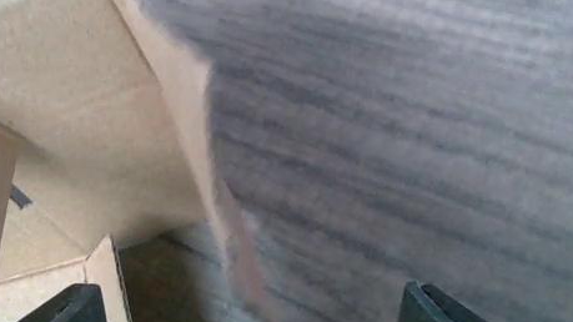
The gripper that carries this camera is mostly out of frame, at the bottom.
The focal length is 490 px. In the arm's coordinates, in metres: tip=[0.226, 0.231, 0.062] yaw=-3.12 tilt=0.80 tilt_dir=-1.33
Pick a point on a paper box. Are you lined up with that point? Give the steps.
Paper box: at (41, 85)
Going straight down, the gripper lands at: (289, 312)
Offset right in the image ≈ -0.042 m
Offset up in the image ≈ 0.047 m
Image right, in the arm's axes = (cos(yaw), sin(yaw)) = (cos(-3.12), sin(-3.12)) = (-1.000, -0.022)
Image up, in the arm's axes = (-sin(yaw), cos(yaw)) = (0.022, -1.000)
Move = offset right × image right + offset up × image up = -0.042 × (-1.000, -0.022) + 0.047 × (0.022, -1.000) = (0.043, -0.046) m
Target = tip + move = (0.226, 0.231) + (0.043, -0.046) = (0.269, 0.185) m
Distance to move = √(0.043² + (-0.046)²) = 0.063 m
Lined up (within 0.02 m)? 0.063 ≥ 0.02, so no
